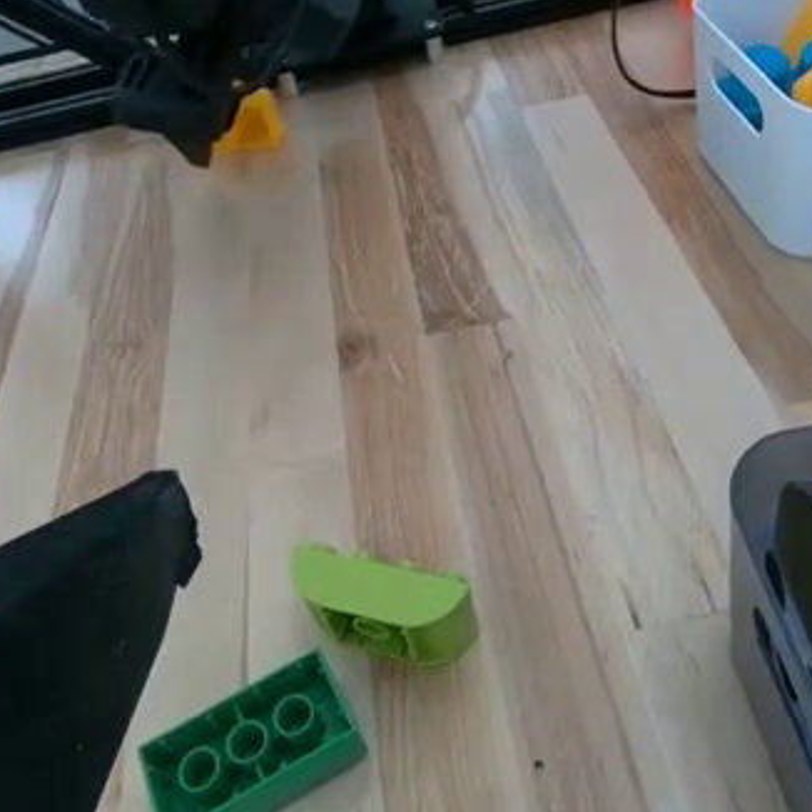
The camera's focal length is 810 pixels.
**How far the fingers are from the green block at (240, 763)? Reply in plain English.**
0.180 m in a straight line.

